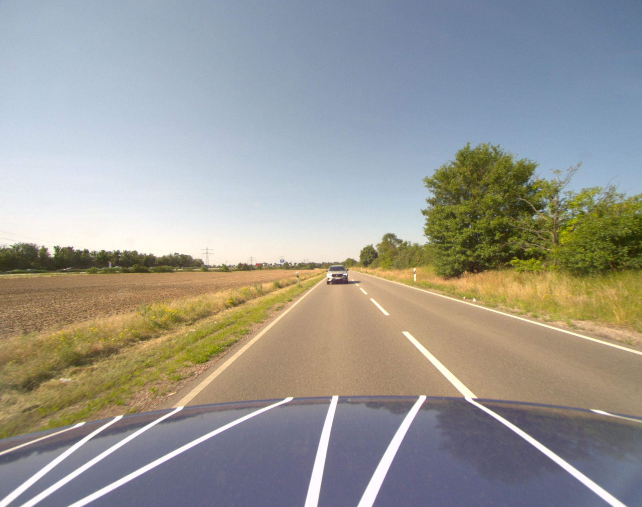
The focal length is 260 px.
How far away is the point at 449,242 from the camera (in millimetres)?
16493

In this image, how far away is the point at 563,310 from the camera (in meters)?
6.94

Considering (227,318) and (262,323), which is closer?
(262,323)

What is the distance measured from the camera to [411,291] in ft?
48.9

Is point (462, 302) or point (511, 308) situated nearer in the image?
point (511, 308)

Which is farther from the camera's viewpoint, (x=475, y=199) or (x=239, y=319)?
(x=475, y=199)

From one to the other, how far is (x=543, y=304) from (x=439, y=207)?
34.6 feet

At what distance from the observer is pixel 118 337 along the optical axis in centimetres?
606

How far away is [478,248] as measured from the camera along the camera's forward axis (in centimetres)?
1520

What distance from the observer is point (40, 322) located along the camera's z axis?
9791mm

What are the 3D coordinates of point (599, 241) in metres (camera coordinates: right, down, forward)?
(9.69, -0.40, 8.43)

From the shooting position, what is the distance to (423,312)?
835 centimetres

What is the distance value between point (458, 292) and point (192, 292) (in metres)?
19.3

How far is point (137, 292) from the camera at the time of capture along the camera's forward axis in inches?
829

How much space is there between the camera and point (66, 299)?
16.4 meters

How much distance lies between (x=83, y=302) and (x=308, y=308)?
46.5 ft

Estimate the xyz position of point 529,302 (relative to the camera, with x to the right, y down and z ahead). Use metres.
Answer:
(7.12, 1.67, 8.32)

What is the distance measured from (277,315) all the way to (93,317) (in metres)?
7.51

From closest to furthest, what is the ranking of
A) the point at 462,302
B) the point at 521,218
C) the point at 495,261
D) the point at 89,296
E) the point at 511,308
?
the point at 511,308 < the point at 462,302 < the point at 521,218 < the point at 495,261 < the point at 89,296

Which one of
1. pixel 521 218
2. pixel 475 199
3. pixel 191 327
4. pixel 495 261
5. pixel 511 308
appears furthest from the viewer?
pixel 475 199

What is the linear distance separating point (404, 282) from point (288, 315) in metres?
16.1

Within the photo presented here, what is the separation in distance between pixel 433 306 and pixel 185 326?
8514 mm

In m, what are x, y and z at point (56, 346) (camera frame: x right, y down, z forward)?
(-5.22, 1.85, 5.37)
